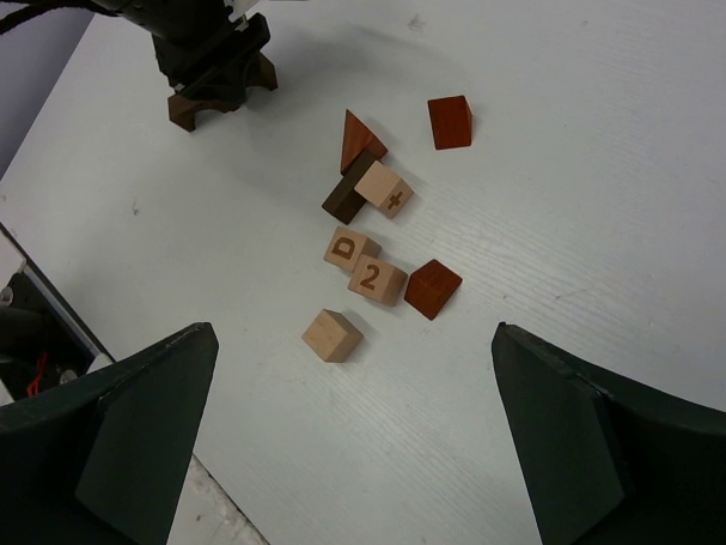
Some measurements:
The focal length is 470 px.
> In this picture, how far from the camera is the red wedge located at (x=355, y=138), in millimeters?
Approximately 387 millimeters
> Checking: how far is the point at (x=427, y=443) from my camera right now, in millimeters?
Approximately 345 millimeters
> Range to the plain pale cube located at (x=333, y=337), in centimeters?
Approximately 36.0 centimeters
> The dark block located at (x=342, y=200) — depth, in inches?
Approximately 15.0 inches
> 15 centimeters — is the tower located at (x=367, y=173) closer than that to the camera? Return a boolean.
False
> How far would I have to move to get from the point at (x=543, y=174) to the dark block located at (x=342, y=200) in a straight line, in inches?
Approximately 6.1 inches
